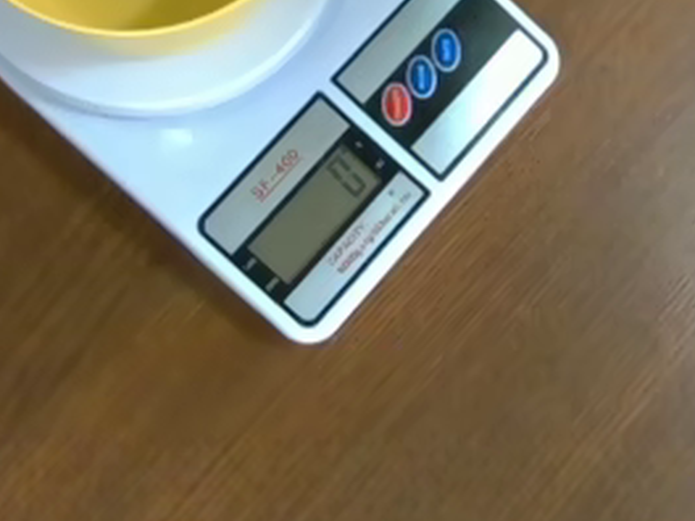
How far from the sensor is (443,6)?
0.322 meters

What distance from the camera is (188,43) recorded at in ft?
0.895

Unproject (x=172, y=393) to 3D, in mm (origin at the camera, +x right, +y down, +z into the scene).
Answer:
(-64, 48, 311)

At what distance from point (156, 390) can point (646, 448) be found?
0.182 metres

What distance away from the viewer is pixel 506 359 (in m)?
0.323

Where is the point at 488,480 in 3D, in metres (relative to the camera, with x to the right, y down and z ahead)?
(0.051, 0.080, 0.315)

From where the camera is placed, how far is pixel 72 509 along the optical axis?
0.989 ft

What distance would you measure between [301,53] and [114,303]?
0.378ft

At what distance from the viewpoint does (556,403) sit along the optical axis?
0.321 m

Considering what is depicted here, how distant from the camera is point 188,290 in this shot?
318 mm

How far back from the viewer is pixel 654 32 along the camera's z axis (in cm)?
35.0

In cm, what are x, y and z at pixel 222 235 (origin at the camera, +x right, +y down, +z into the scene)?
(-4.4, -0.9, 30.1)

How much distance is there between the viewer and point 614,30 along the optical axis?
13.74 inches

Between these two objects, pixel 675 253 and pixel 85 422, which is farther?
pixel 675 253

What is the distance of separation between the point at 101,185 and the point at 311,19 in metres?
0.101

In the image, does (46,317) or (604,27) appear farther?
(604,27)

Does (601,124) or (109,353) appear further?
(601,124)

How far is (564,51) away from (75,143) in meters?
0.195

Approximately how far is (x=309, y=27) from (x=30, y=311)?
0.146 meters

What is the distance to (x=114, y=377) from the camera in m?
0.310

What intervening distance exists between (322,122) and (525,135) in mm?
84
